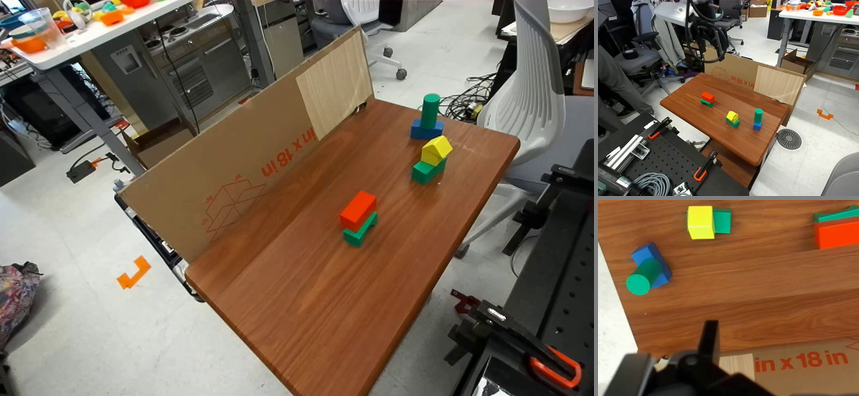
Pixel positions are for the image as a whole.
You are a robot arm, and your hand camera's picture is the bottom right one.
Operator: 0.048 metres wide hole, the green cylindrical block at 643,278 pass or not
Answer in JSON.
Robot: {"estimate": true}
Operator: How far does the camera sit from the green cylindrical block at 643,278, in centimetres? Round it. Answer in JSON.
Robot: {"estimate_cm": 37}
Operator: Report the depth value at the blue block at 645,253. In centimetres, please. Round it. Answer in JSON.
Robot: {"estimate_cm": 42}
